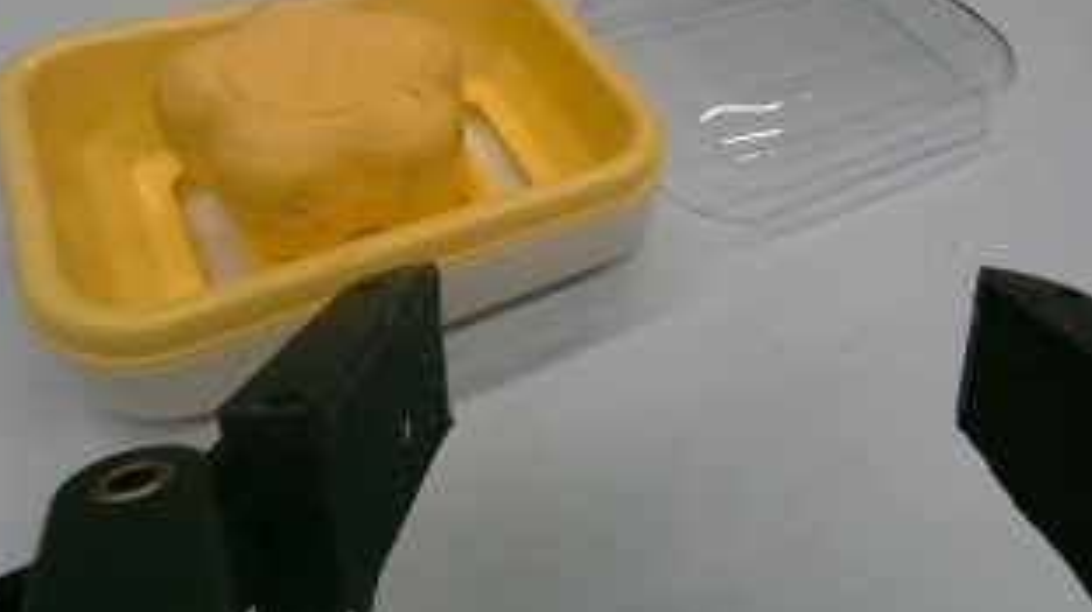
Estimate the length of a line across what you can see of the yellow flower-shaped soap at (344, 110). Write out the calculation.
Real size ≈ 6.0 cm
Edge pixels: (181, 160), (459, 75)
Size in the image = √((459 − 181)² + (160 − 75)²) = 291 px
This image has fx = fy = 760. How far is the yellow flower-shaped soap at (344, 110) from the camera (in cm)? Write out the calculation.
Distance from the camera = focal length × real size / size in the image = 760 × 6.0 / 291 = 15.7 cm
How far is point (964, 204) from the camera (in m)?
0.227
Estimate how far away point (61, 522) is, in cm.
5.8
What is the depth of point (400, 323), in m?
0.082
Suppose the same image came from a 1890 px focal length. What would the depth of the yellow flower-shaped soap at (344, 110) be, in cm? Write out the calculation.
Distance from the camera = focal length × real size / size in the image = 1890 × 6.0 / 291 = 39.0 cm
